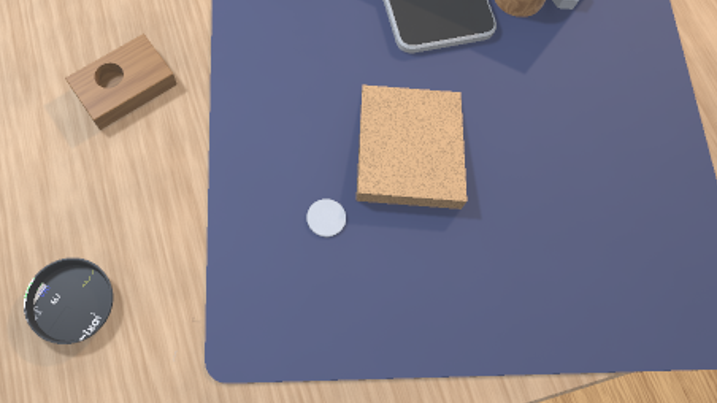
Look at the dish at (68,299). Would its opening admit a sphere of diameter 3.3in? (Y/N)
N
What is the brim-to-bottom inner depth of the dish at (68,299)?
0.3in
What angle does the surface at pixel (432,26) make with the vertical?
90°
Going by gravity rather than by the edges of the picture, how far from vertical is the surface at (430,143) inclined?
80°
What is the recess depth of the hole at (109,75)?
0.4in
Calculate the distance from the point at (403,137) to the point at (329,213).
2.9in
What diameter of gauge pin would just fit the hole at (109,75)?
0.8in
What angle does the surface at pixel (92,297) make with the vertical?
90°
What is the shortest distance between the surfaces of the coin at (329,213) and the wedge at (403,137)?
0.4in
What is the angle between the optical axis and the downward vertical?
21°
